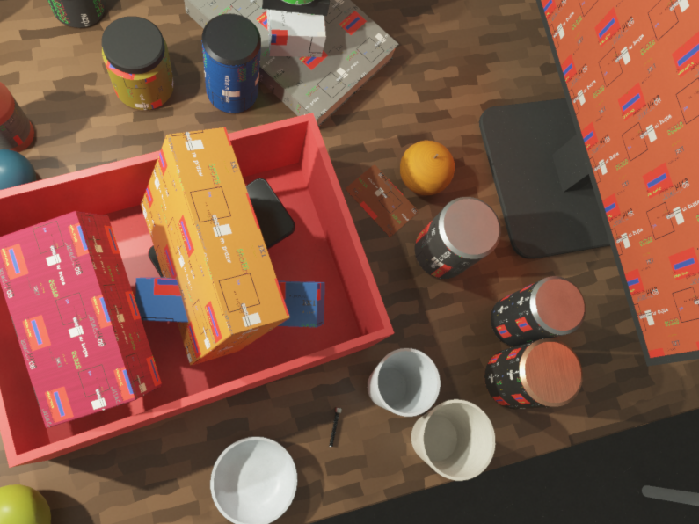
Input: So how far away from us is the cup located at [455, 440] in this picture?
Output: I'd say 761 mm.
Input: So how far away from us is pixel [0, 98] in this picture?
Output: I'd say 677 mm.
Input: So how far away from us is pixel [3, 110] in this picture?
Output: I'd say 682 mm.
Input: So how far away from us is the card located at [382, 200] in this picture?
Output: I'd say 824 mm.
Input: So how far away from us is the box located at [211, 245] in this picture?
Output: I'd say 558 mm.
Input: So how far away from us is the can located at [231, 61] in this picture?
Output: I'd say 704 mm.
